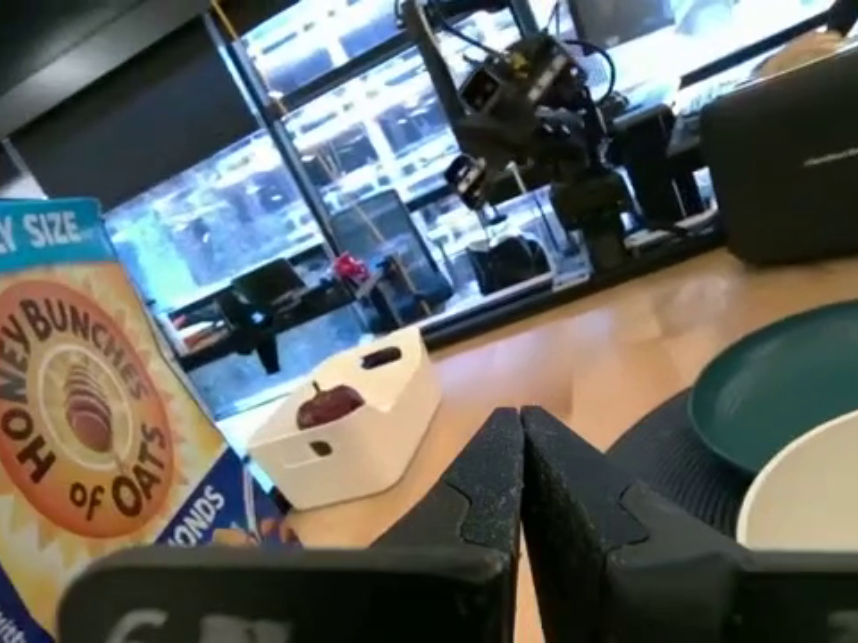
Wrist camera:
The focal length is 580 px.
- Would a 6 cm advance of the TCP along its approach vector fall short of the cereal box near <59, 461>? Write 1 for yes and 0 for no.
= 1
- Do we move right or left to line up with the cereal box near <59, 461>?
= left
